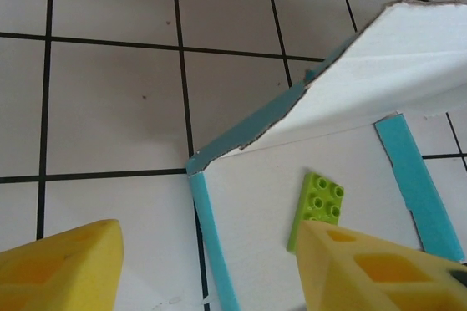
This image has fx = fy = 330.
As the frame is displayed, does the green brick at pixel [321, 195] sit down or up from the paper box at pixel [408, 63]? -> down
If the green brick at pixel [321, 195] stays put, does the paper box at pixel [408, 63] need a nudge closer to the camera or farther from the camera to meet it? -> farther
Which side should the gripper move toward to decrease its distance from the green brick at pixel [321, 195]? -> right
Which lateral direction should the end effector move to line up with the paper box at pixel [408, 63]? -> right
